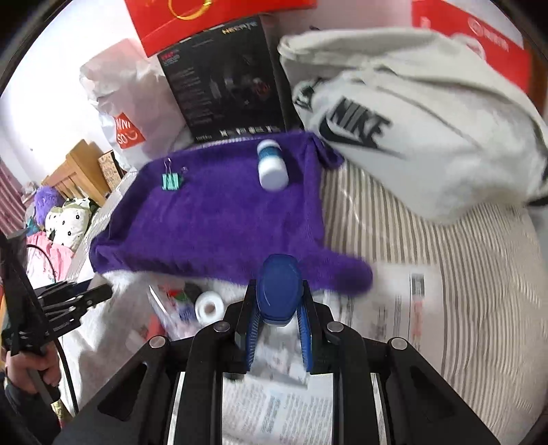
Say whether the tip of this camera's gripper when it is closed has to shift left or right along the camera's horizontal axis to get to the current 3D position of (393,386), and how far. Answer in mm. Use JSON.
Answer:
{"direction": "right", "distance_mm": 36}

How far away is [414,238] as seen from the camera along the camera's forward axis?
0.194 metres

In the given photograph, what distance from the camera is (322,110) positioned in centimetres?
25.0

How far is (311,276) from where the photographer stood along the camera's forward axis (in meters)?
0.175

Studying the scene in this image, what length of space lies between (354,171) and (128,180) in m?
0.494

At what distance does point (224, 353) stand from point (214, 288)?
0.149m

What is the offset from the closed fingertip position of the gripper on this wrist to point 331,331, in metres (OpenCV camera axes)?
(0.019, 0.001, -0.056)

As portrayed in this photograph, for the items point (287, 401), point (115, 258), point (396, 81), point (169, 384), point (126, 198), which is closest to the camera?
point (169, 384)

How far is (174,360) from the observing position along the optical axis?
0.197 ft

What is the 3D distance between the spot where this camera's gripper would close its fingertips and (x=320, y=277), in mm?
56

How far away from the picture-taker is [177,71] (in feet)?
0.863

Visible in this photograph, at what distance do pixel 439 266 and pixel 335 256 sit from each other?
122mm

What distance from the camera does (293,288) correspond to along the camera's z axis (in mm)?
93

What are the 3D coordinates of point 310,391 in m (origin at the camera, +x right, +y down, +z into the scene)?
(0.026, 0.128, 0.133)

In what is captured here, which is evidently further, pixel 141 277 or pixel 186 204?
pixel 186 204

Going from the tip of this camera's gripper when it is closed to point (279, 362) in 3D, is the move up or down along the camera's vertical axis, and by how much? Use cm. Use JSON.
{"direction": "down", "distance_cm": 7.3}

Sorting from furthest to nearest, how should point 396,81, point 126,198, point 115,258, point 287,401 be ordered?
point 126,198 > point 115,258 > point 396,81 > point 287,401

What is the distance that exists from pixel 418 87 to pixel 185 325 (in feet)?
1.002

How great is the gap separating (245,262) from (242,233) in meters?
0.064

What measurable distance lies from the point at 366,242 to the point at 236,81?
1.037 feet

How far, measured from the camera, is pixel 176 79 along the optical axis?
0.911 feet

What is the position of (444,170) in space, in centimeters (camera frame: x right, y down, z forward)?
(15.1, -5.6, 14.2)

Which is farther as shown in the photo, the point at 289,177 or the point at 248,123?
the point at 248,123

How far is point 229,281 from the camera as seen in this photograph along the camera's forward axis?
20.4 centimetres

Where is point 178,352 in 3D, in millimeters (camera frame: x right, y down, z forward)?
(-38, 45, 64)

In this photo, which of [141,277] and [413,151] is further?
[141,277]

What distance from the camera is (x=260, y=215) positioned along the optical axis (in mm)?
246
